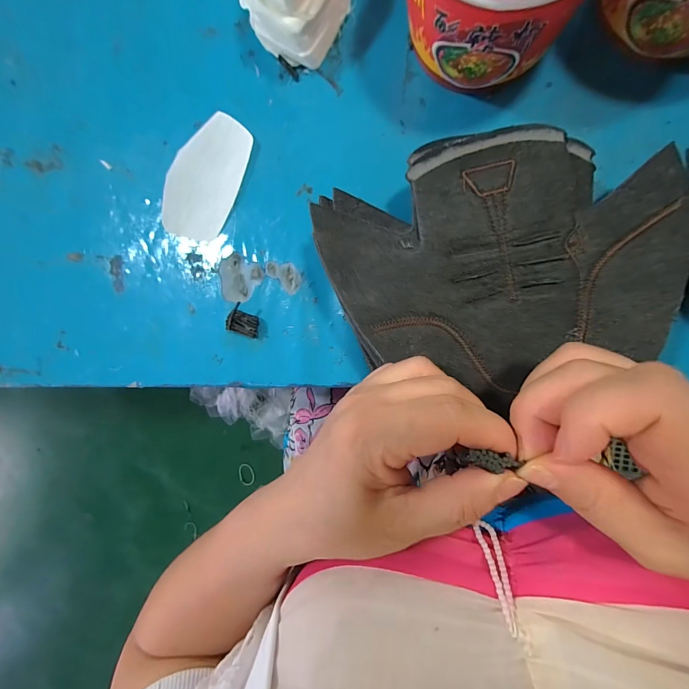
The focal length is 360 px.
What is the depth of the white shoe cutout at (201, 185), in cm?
27.1
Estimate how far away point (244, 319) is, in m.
0.261
